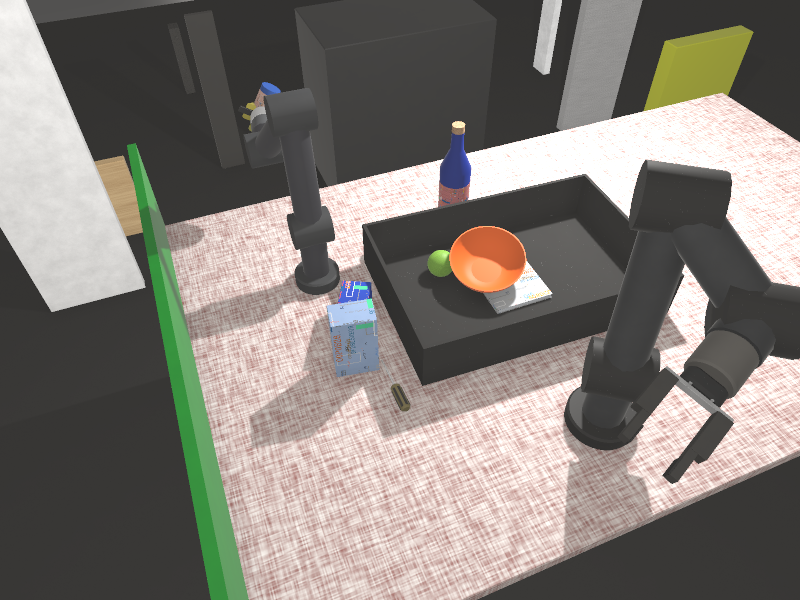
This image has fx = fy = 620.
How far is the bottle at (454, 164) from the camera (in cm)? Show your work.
Physical size ~ 20.1 cm
Endpoints: (453, 203), (457, 121)
Apparent size = sqrt((457 - 453)**2 + (203 - 121)**2) = 82 px
Depth = focal length * physical size / apparent size = 620 * 20.1 / 82 = 152.0 cm
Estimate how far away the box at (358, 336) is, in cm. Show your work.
Physical size ~ 9.2 cm
Endpoints: (331, 340), (377, 334)
Apparent size = sqrt((377 - 331)**2 + (340 - 334)**2) = 46 px
Depth = focal length * physical size / apparent size = 620 * 9.2 / 46 = 124.0 cm
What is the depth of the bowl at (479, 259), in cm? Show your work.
Physical size ~ 17.4 cm
Endpoints: (450, 259), (525, 259)
Apparent size = 525 - 450 = 75 px
Depth = focal length * physical size / apparent size = 620 * 17.4 / 75 = 143.8 cm
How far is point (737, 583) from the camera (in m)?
1.848
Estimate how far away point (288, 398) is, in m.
1.263
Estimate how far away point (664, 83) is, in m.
3.217
